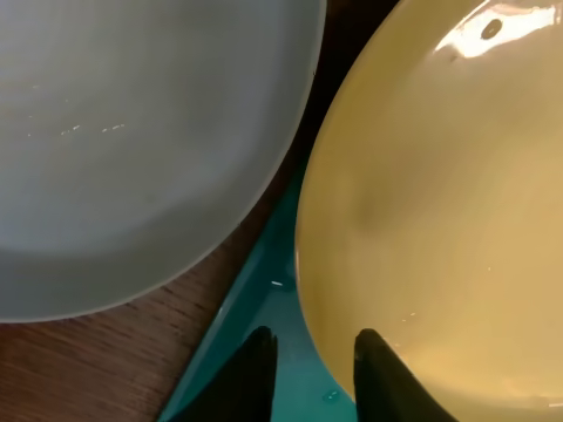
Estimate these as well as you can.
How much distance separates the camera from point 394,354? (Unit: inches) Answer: Roughly 3.0in.
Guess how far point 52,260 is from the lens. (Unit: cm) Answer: I'd say 13.4cm.
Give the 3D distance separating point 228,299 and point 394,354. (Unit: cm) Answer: I'd say 7.8cm.
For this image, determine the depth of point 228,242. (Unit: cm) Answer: The camera is 13.6cm from point 228,242.
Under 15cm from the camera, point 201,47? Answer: Yes.
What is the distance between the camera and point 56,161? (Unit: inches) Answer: 4.9in from the camera.
